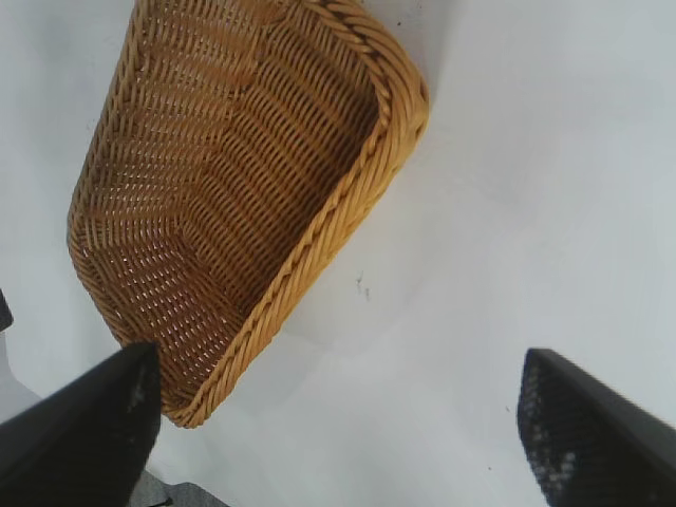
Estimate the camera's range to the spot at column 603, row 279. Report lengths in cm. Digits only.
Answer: 26.2
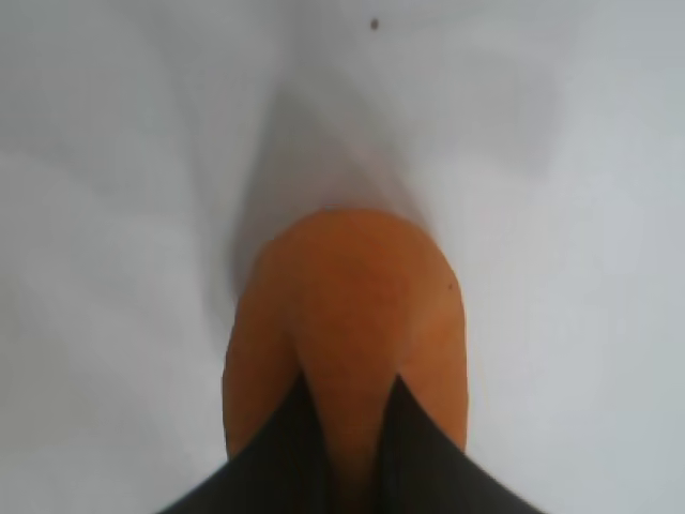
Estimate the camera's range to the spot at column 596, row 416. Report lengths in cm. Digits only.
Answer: 18.2
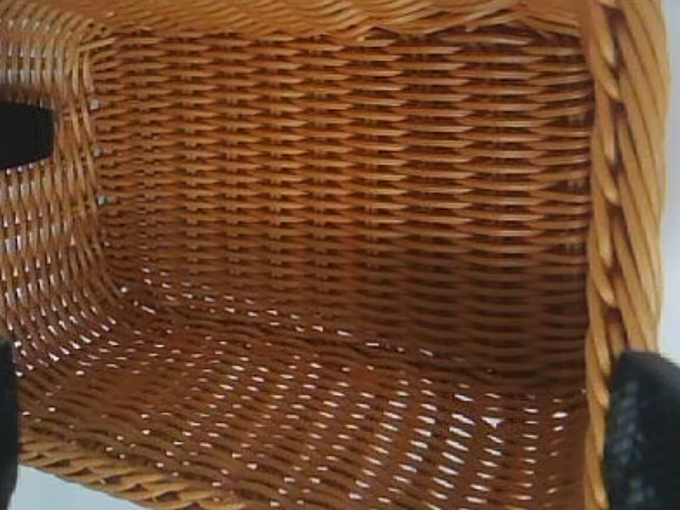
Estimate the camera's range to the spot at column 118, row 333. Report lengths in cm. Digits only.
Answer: 38.7
